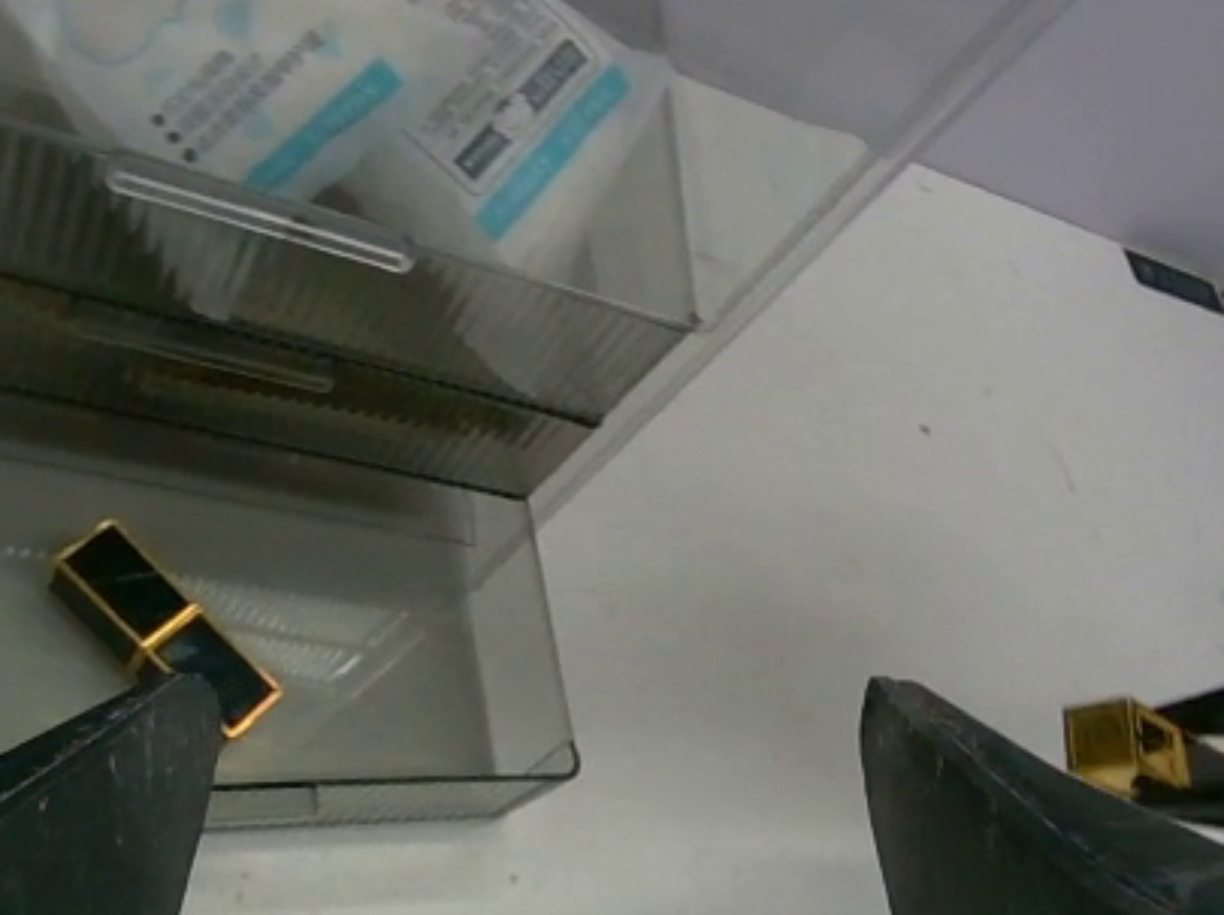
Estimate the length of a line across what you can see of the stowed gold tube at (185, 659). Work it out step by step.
Actual size ≈ 7.7 cm
Endpoints: (71, 545), (252, 726)
Apparent size = √((252 - 71)² + (726 - 545)²) = 256 px
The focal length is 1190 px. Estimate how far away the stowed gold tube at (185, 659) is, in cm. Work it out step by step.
Distance = focal length · actual size / apparent size = 1190 · 7.7 / 256 = 35.8 cm
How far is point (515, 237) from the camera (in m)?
0.323
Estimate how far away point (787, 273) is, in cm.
30.1
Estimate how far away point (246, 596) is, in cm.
40.1
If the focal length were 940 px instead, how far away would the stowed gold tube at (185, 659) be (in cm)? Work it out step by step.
Distance = focal length · actual size / apparent size = 940 · 7.7 / 256 = 28.3 cm
